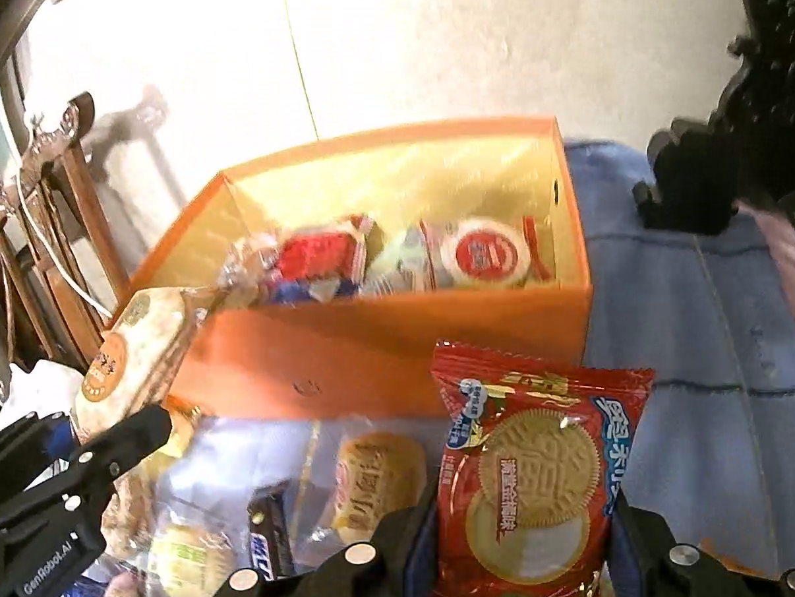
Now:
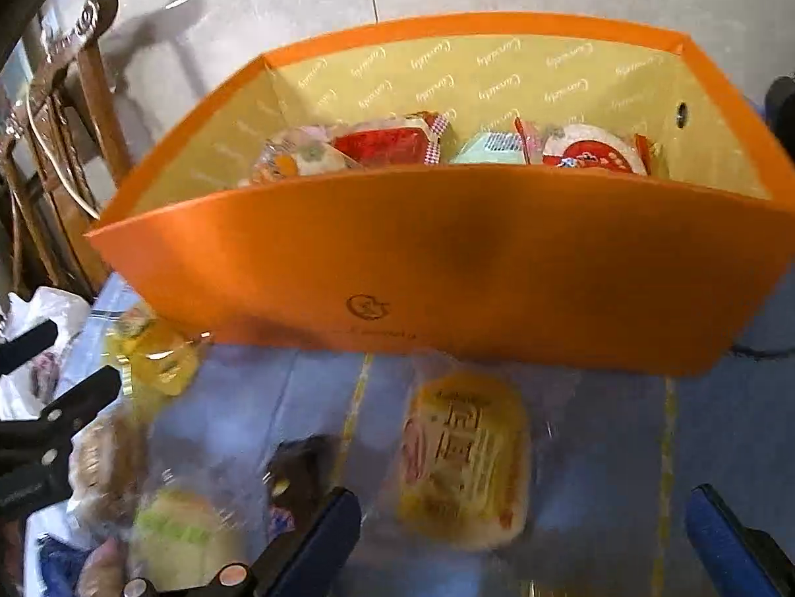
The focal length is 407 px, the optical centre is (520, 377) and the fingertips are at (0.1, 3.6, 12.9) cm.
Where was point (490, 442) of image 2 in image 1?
[390, 476]
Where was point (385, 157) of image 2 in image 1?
[323, 260]
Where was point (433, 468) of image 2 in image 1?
[353, 496]
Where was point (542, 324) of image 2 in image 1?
[431, 392]
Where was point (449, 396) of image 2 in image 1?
[362, 447]
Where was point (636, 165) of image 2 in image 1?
[519, 245]
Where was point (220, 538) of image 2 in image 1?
[215, 556]
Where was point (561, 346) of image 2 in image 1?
[444, 405]
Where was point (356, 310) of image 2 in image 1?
[300, 390]
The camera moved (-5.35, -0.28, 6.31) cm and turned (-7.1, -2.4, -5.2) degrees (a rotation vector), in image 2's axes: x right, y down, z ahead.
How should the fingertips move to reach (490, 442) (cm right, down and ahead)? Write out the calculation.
Same point in image 1: (390, 476)
Lens distortion: too large to triangulate
Depth ≈ 14.9 cm
Right of the camera = (x - centre x) · depth / focal length = (490 - 520) · 14.9 / 407 = -1.1 cm
Down from the camera = (y - centre y) · depth / focal length = (442 - 377) · 14.9 / 407 = 2.4 cm
Offset = (right, down, depth) - fingertips = (-1.1, 2.4, 14.9) - (0.1, 3.6, 12.9) = (-1.2, -1.2, 2.0) cm
Would closing now pinch that exact spot? no
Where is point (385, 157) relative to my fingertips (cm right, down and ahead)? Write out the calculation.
Same point in image 1: (323, 260)
Lens distortion: too large to triangulate
Depth ≈ 23.6 cm
Right of the camera ≈ -9.2 cm
Down from the camera ≈ -14.9 cm
Offset = (right, down, depth) - fingertips = (-9.2, -14.9, 23.6) - (0.1, 3.6, 12.9) = (-9.3, -18.5, 10.7) cm
Would closing now pinch that exact spot? no
